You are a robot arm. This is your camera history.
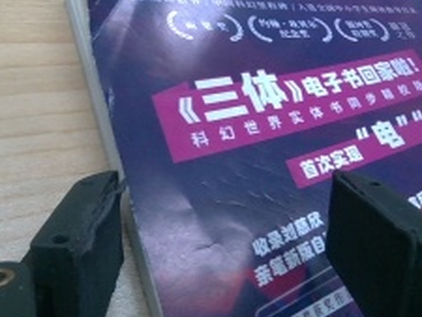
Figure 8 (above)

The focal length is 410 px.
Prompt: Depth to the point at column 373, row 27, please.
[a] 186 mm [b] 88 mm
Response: a

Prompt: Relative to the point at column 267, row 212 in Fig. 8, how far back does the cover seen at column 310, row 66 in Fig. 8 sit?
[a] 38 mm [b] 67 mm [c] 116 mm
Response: a

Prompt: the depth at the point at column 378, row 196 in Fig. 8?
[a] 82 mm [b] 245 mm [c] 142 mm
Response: a

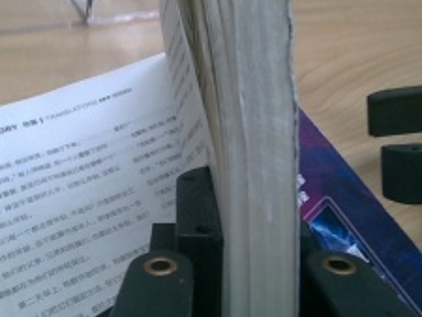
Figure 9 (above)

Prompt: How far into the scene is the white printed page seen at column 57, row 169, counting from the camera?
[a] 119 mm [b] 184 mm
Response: b

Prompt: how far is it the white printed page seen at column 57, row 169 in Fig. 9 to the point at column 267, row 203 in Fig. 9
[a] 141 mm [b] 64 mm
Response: a

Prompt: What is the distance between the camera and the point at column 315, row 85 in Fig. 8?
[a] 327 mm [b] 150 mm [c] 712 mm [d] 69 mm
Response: b

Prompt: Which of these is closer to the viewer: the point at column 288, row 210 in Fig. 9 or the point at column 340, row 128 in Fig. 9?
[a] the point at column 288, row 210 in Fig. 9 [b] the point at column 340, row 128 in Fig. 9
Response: a

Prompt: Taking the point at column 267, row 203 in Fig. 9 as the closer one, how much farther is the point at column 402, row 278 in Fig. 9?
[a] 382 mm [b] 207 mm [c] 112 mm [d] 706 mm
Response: c

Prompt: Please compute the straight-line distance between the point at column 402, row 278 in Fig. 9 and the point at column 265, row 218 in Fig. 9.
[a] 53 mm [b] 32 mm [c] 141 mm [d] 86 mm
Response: c

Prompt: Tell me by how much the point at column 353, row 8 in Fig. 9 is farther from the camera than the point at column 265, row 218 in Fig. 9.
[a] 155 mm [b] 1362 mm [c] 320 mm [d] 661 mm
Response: c

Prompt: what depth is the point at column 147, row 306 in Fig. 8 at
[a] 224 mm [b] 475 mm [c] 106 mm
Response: c

